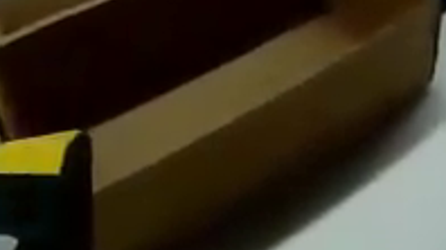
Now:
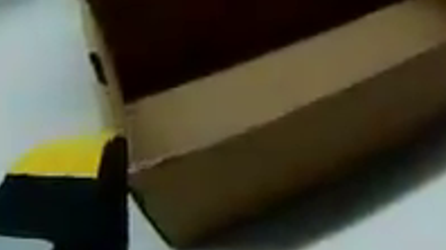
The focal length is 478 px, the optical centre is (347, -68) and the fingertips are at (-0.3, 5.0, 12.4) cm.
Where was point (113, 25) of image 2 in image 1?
[13, 79]
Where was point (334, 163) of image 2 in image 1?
[235, 195]
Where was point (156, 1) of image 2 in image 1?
[57, 47]
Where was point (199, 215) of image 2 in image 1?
out of view
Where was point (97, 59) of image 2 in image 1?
out of view
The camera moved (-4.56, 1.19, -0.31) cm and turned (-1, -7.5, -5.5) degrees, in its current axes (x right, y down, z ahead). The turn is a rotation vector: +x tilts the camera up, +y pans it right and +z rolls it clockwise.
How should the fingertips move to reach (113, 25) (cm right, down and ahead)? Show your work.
In image 1: (13, 79)
Lens distortion: too large to triangulate
Depth by eye ≈ 30.2 cm
Right of the camera ≈ -16.4 cm
Down from the camera ≈ 6.6 cm
From the fingertips = (right, down, depth) - fingertips = (-16.4, 6.6, 30.2) - (-0.3, 5.0, 12.4) = (-16.1, 1.6, 17.8) cm
Is that point where the fingertips would close? no
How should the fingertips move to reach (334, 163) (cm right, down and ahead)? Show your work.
In image 1: (235, 195)
Lens distortion: too large to triangulate
Depth by eye ≈ 25.3 cm
Right of the camera ≈ -0.7 cm
Down from the camera ≈ 13.4 cm
From the fingertips = (right, down, depth) - fingertips = (-0.7, 13.4, 25.3) - (-0.3, 5.0, 12.4) = (-0.4, 8.4, 12.9) cm
Is that point where the fingertips would close? no
